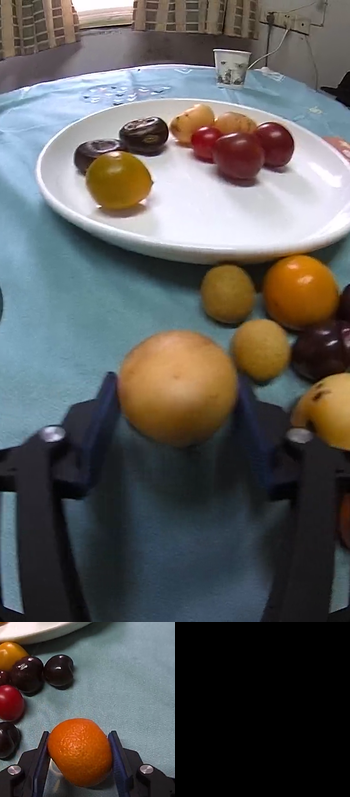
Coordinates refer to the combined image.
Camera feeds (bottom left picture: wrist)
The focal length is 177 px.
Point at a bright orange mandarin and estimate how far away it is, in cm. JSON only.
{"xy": [80, 752], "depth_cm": 8.9}
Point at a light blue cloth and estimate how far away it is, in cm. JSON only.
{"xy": [169, 681], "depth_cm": 15.4}
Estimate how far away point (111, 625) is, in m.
0.219
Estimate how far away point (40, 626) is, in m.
0.234
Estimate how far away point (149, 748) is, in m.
0.122
